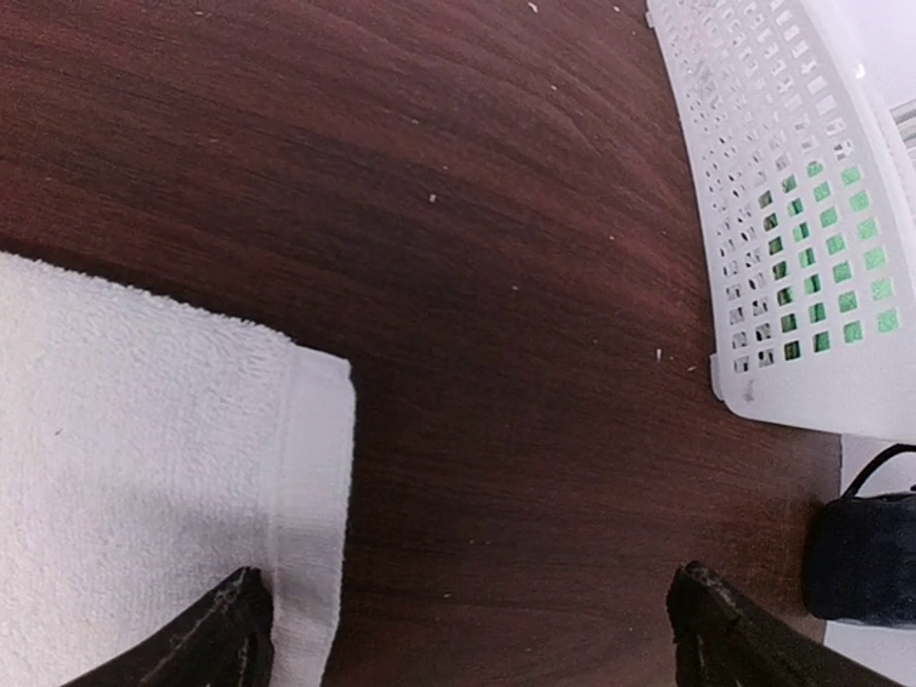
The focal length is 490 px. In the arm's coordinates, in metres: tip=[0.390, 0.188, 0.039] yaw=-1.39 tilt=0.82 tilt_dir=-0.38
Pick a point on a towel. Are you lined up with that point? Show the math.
Towel: at (176, 442)
Going straight down, the gripper lands at: (417, 574)
Error right in the image ≈ -0.060 m
Error up in the image ≈ 0.032 m
Image right, in the arm's axes = (cos(yaw), sin(yaw)) = (cos(-1.39), sin(-1.39)) = (0.180, -0.984)
Image up, in the arm's axes = (-sin(yaw), cos(yaw)) = (0.984, 0.180)
Move = error right × image right + error up × image up = -0.060 × (0.180, -0.984) + 0.032 × (0.984, 0.180) = (0.021, 0.065) m
Goal = tip + move = (0.390, 0.188) + (0.021, 0.065) = (0.411, 0.253) m
Distance to move = √(0.021² + 0.065²) = 0.068 m
Lined up (within 0.02 m)? 0.068 ≥ 0.02, so no
